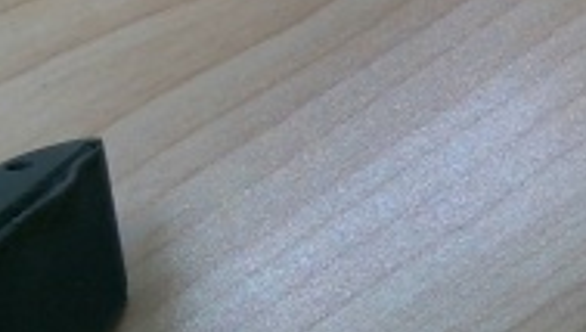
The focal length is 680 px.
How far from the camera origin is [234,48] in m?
0.117

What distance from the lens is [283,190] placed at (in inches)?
4.13

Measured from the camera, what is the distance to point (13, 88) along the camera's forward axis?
0.390 feet

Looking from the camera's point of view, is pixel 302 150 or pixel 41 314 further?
pixel 302 150

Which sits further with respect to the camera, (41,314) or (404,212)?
(404,212)

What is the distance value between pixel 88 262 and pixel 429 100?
0.057 meters

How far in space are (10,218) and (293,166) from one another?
0.152 feet

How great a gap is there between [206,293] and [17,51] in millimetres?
55

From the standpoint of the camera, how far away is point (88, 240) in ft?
0.256

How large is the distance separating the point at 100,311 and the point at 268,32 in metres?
0.055

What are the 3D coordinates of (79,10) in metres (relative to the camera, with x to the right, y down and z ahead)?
(-0.036, -0.027, 0.124)

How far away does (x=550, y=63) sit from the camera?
0.107 m

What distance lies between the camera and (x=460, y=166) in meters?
0.102

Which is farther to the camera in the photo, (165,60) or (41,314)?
(165,60)

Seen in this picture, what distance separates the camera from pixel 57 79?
11.9 centimetres

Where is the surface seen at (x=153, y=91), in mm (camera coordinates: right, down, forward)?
(-22, -12, 115)

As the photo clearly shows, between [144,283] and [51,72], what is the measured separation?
0.041 metres

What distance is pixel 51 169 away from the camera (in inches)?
2.99

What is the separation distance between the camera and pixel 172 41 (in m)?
0.119

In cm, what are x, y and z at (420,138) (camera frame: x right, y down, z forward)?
(2.0, -0.4, 10.5)
